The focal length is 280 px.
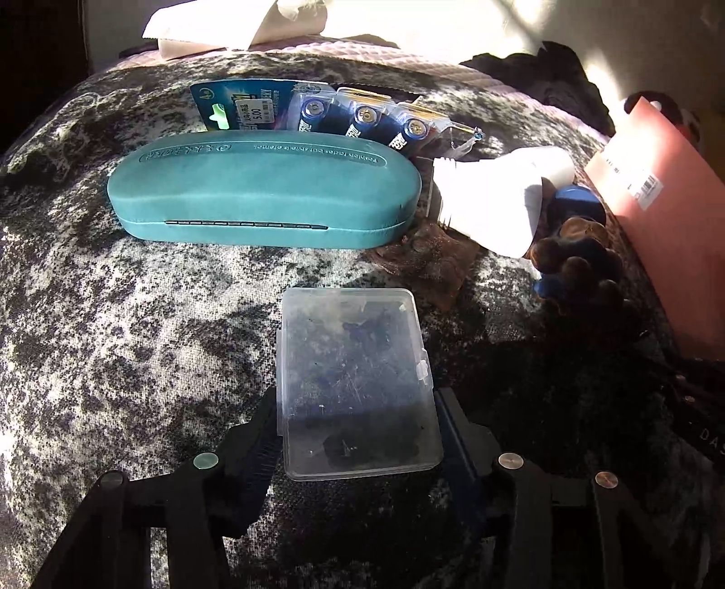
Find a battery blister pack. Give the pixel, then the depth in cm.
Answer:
(363, 118), 15.4 cm

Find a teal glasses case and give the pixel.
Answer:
(265, 193)

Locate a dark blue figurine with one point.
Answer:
(573, 213)

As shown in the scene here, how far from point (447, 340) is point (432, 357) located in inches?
0.48

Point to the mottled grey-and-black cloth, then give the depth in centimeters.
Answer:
(136, 340), 11.5 centimeters

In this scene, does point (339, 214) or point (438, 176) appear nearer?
point (339, 214)

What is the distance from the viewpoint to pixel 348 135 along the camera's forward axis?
6.47 inches

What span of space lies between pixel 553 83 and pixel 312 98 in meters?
0.572

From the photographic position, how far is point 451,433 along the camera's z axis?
8.8 centimetres

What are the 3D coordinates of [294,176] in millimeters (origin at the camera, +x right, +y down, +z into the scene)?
(-29, -55, 132)

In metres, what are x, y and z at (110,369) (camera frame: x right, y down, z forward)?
(-0.103, 0.026, 0.106)

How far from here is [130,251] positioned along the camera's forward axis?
0.135 meters

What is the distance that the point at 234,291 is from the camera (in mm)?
139

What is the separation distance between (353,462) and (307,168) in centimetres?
11.5

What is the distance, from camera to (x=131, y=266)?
0.131 meters

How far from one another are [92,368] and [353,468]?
113mm

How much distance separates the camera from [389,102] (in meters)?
0.150

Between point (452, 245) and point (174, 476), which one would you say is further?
point (452, 245)

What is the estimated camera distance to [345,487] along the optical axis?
0.107m

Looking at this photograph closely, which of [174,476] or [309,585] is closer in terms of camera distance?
[174,476]

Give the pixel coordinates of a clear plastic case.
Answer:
(356, 385)

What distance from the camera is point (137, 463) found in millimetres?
91
